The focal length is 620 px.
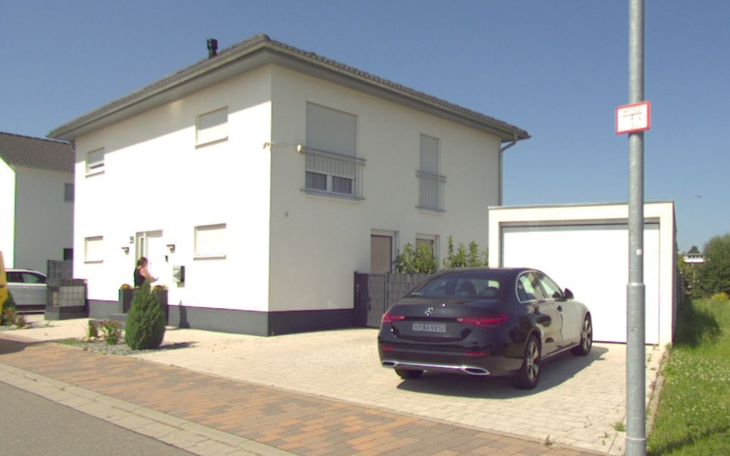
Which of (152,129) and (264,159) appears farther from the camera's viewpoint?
(152,129)

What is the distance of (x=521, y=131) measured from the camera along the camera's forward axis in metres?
19.3

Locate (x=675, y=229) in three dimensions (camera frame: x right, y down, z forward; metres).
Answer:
(5.42, 0.02, 10.54)

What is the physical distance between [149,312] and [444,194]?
29.2 ft

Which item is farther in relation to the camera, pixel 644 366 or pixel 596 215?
pixel 596 215

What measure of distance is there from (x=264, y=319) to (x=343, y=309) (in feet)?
7.24

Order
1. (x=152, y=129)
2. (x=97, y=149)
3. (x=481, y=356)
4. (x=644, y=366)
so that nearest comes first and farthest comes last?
(x=481, y=356)
(x=644, y=366)
(x=152, y=129)
(x=97, y=149)

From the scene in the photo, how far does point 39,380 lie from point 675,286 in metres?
10.1

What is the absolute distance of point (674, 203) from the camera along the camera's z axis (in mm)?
10462

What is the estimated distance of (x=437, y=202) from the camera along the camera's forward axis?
679 inches

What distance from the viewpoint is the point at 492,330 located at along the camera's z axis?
6506 mm

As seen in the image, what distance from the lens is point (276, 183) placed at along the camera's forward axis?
43.4 ft

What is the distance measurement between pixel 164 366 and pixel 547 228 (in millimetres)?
7170

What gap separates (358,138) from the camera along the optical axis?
1510cm

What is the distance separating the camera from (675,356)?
9.11m

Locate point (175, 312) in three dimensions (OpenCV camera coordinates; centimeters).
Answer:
(-469, 207, 1548)

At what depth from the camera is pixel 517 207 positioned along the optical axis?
462 inches

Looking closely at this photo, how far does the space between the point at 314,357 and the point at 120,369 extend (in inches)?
116

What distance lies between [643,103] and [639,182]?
55 centimetres

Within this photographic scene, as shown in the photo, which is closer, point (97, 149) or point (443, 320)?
point (443, 320)

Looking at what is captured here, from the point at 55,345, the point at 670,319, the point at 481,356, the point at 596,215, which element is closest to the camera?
the point at 481,356

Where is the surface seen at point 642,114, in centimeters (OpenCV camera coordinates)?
(199, -79, 438)

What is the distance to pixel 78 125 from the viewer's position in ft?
61.9
